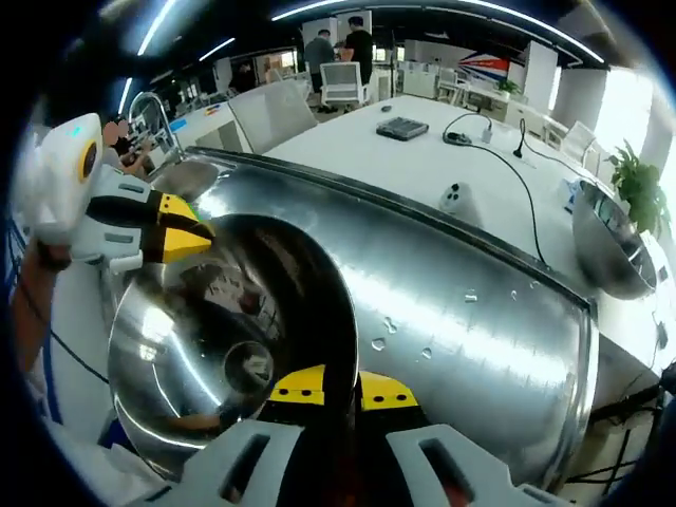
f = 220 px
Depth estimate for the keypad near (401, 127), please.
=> Roughly 0.575 m.
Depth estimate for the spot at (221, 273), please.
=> Roughly 0.166 m.
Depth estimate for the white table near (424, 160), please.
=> Roughly 0.480 m.
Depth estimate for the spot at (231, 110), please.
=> Roughly 0.726 m.
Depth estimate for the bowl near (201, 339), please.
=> Roughly 0.149 m.
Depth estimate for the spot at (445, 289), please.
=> Roughly 0.216 m.
